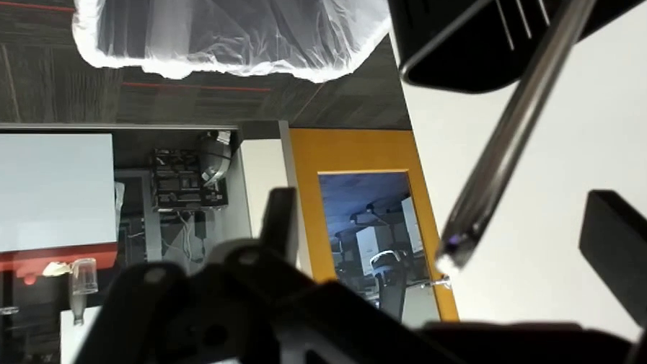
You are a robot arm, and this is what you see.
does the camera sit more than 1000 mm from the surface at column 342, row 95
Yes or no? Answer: Yes
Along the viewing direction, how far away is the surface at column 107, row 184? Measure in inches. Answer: 95.7 in
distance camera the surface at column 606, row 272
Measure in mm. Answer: 145 mm
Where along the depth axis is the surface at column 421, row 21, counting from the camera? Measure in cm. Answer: 20.5 cm
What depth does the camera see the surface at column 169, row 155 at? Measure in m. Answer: 2.896 m
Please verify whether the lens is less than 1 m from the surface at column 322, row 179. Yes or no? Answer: No
